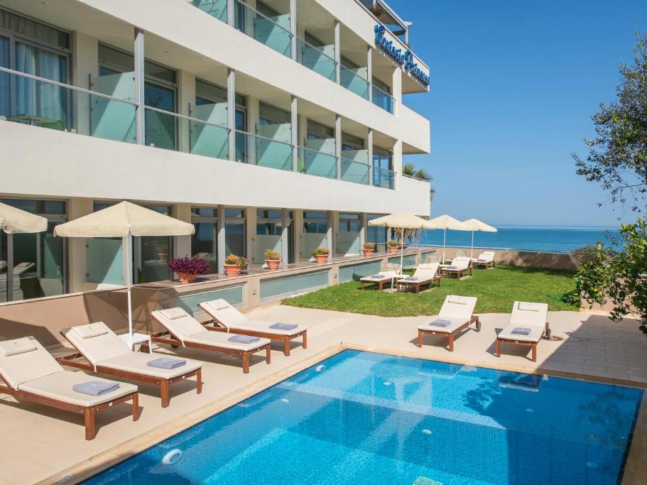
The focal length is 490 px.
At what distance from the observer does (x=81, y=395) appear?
6.16 metres

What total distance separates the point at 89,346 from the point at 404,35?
87.2 feet

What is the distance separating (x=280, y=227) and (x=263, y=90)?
5536 mm

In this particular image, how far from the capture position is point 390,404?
7.67 m

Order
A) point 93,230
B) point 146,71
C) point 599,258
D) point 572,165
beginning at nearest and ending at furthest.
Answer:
1. point 599,258
2. point 93,230
3. point 146,71
4. point 572,165

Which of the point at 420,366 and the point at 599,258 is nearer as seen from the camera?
the point at 599,258

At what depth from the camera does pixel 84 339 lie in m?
7.99

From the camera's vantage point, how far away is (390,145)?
1061 inches

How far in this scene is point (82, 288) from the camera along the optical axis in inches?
459

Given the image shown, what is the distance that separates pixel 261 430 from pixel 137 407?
5.52 ft

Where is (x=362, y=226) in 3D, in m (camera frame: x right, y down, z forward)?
(1.92, -0.76, 24.00)

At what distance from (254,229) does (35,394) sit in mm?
12321

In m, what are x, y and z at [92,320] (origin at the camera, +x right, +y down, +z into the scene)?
(-4.51, 1.53, 9.71)

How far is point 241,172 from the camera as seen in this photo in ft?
48.4

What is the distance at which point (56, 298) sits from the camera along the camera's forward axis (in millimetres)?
9145

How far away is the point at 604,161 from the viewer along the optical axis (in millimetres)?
21321

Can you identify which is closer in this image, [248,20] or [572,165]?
[248,20]

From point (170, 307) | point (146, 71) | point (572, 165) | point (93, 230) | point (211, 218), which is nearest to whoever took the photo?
point (93, 230)

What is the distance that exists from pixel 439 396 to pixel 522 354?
10.2ft

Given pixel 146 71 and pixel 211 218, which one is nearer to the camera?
pixel 146 71

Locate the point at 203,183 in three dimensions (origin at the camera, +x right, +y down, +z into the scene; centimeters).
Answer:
(-321, -158, 1324)

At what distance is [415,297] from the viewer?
675 inches

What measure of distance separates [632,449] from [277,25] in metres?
15.4
